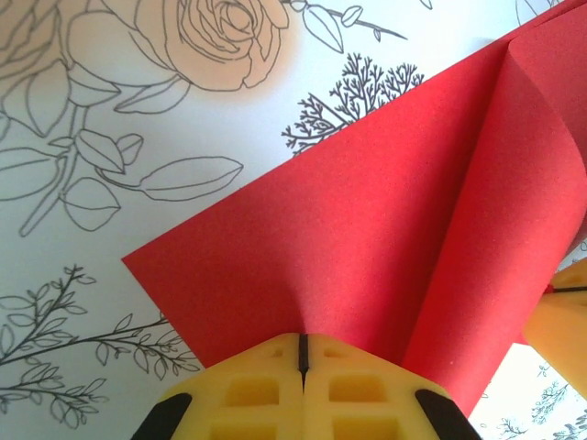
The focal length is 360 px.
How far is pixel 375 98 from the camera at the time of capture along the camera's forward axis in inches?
3.41

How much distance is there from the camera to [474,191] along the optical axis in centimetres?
9.7

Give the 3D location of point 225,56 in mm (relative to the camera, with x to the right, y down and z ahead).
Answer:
(-14, -32, 69)

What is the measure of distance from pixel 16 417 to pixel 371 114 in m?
0.099

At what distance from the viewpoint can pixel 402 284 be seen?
107mm

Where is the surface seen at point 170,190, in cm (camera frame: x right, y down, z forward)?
(-2.5, -0.6, 7.1)

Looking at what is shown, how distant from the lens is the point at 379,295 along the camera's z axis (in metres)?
0.104

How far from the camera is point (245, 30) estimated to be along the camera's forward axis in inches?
2.74

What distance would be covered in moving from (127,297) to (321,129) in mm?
55

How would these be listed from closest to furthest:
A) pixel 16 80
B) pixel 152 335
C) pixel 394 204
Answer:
1. pixel 16 80
2. pixel 152 335
3. pixel 394 204

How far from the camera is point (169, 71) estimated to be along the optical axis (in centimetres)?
6.5

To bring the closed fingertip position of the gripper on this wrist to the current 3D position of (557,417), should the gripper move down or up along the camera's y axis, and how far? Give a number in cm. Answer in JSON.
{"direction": "down", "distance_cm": 6.9}

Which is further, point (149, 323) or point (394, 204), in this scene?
point (394, 204)

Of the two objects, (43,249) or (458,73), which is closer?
(43,249)

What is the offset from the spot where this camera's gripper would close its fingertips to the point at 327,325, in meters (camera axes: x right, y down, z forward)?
(0.007, -0.005, 0.005)

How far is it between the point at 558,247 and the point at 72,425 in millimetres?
120

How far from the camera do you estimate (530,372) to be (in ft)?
0.525

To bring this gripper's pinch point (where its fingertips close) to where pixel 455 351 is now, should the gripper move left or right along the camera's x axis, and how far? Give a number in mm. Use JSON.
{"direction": "right", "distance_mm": 42}

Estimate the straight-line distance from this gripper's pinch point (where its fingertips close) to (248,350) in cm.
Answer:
1.9

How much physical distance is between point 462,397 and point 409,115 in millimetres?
80

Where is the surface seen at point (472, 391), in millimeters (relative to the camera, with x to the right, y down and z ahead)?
(51, 49, 102)

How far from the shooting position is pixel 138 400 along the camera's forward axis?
0.079m

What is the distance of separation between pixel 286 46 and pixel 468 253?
70 mm

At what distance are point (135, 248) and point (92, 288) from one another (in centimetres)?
1.1

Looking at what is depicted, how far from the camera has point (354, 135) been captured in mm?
87

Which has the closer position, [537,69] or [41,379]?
[41,379]

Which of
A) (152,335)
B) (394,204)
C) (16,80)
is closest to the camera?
(16,80)
